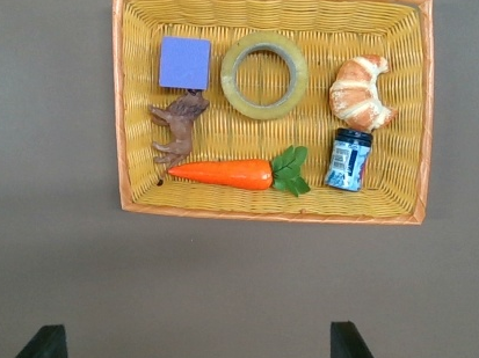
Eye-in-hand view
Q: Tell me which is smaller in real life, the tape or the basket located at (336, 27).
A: tape
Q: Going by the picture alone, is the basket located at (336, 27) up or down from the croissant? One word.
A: up
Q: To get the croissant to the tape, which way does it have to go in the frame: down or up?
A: up
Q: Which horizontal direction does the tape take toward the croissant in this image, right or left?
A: right
